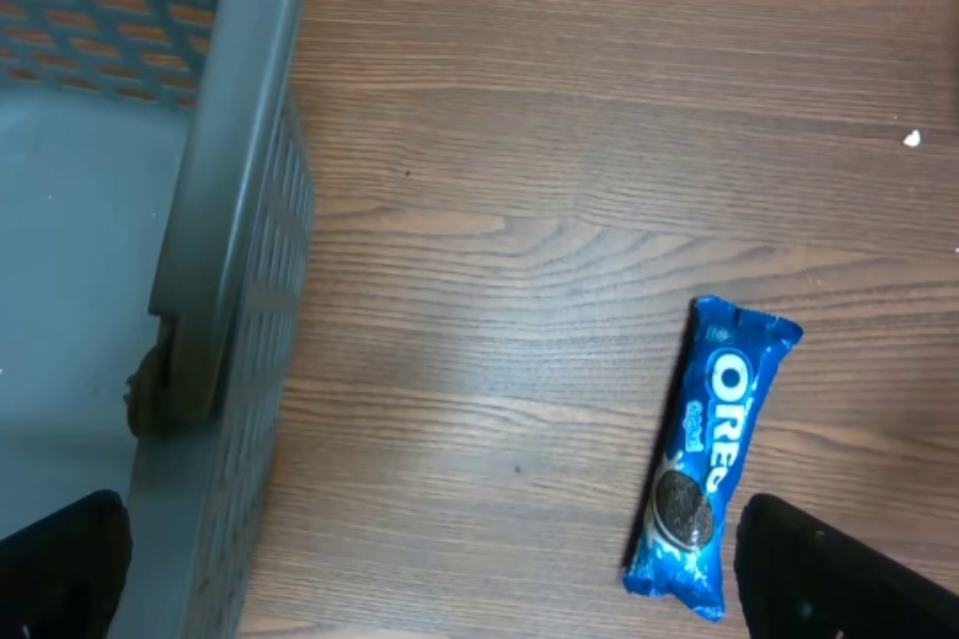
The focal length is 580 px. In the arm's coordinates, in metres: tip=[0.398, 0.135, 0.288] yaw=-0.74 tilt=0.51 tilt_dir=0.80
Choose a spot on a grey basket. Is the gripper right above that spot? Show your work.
Grey basket: at (41, 105)
Where the gripper would land: (414, 393)
Gap right in the image ≈ -0.251 m
Gap up in the image ≈ 0.188 m
Image right, in the arm's axes = (cos(yaw), sin(yaw)) = (cos(-0.74), sin(-0.74)) = (0.738, -0.674)
Image up, in the arm's axes = (-sin(yaw), cos(yaw)) = (0.674, 0.738)
Move = gap right × image right + gap up × image up = -0.251 × (0.738, -0.674) + 0.188 × (0.674, 0.738) = (-0.059, 0.308) m
Goal = tip + move = (0.398, 0.135) + (-0.059, 0.308) = (0.339, 0.443) m
Distance to move = √((-0.059)² + 0.308²) = 0.314 m
Lined up (within 0.02 m)? 0.314 ≥ 0.02, so no
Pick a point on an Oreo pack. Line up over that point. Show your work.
Oreo pack: at (745, 339)
Where the gripper would land: (414, 393)
Gap right in the image ≈ 0.208 m
Gap up in the image ≈ 0.038 m
Image right, in the arm's axes = (cos(yaw), sin(yaw)) = (cos(-0.74), sin(-0.74)) = (0.738, -0.674)
Image up, in the arm's axes = (-sin(yaw), cos(yaw)) = (0.674, 0.738)
Move = gap right × image right + gap up × image up = 0.208 × (0.738, -0.674) + 0.038 × (0.674, 0.738) = (0.179, -0.112) m
Goal = tip + move = (0.398, 0.135) + (0.179, -0.112) = (0.577, 0.023) m
Distance to move = √(0.179² + (-0.112)²) = 0.211 m
Already lined up (within 0.02 m)? 0.211 ≥ 0.02, so no
